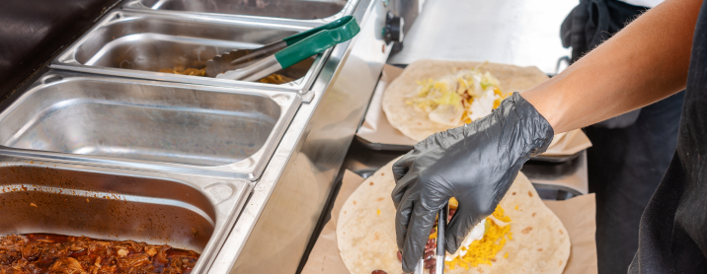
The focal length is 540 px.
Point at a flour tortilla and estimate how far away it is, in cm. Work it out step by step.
Pixel: (434, 72)
Endpoints: (383, 107), (537, 68)
Size in pixels = √((537 − 383)² + (107 − 68)²) = 159 px
Physical size ≈ 23.5 cm
Distance from the camera = focal length × physical size ÷ size in pixels = 540 × 23.5 ÷ 159 = 79.8 cm
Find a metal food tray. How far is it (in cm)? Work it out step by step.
Pixel: (179, 48)
Endpoints: (52, 60), (329, 52)
Size in pixels = √((329 − 52)² + (60 − 52)²) = 277 px
Physical size ≈ 35.7 cm
Distance from the camera = focal length × physical size ÷ size in pixels = 540 × 35.7 ÷ 277 = 69.6 cm
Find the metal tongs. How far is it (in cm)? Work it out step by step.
Pixel: (281, 51)
Endpoints: (208, 75), (358, 28)
Size in pixels = √((358 − 208)² + (75 − 28)²) = 157 px
Physical size ≈ 18.0 cm
Distance from the camera = focal length × physical size ÷ size in pixels = 540 × 18.0 ÷ 157 = 61.9 cm
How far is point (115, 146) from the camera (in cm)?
64.7
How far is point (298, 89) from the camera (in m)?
0.581
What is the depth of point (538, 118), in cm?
45.8
